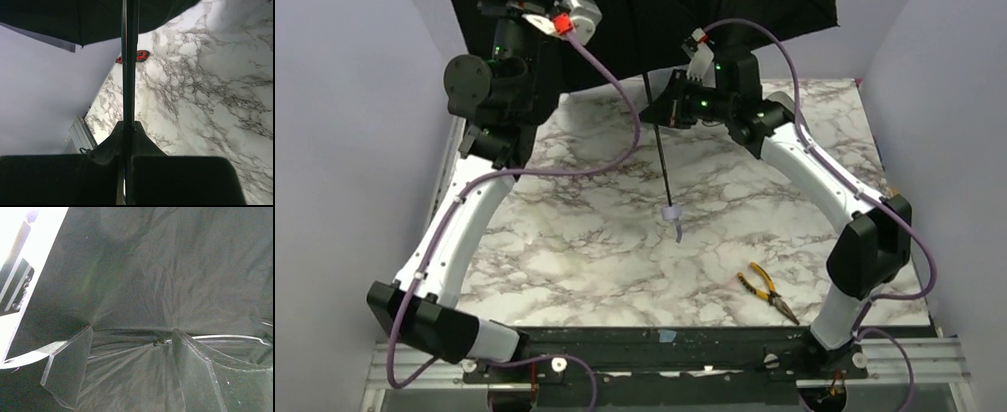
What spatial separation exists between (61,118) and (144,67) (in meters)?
0.460

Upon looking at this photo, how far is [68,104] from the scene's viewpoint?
29.09 inches

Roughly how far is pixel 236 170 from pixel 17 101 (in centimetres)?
71.9

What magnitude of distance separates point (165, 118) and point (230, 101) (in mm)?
170

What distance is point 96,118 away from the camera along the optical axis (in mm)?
692

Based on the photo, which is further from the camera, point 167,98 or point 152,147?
point 167,98

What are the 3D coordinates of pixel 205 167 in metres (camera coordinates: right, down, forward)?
(0.013, 0.012, 0.032)

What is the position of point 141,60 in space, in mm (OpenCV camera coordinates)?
(13, -145, 571)

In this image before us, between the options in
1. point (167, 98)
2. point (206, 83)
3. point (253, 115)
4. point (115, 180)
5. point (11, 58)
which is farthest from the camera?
point (11, 58)

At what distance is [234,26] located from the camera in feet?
1.281

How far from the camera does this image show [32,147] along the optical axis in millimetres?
765

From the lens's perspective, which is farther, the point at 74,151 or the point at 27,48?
the point at 74,151

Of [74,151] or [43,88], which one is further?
[74,151]

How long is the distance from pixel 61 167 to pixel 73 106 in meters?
0.776

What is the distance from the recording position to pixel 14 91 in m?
0.593

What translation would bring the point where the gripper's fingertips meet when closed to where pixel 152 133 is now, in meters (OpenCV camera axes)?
(0.050, 0.067, 0.334)

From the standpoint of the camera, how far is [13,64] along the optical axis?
0.546m

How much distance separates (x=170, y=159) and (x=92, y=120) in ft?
2.319

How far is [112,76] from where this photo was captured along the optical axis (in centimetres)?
67.1

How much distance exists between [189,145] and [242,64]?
217 mm

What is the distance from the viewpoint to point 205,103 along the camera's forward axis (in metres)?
0.399

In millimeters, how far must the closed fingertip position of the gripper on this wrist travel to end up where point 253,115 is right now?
296

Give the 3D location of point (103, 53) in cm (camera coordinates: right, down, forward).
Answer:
(-14.1, -20.5, 68.8)

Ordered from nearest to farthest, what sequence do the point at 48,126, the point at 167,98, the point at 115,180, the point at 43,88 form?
the point at 115,180, the point at 167,98, the point at 43,88, the point at 48,126

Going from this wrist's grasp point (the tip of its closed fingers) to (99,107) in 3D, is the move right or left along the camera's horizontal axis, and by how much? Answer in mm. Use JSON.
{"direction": "left", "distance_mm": 153}

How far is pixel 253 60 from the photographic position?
34.8cm

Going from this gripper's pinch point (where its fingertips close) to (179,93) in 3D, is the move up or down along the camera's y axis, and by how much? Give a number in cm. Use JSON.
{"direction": "up", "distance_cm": 4.4}
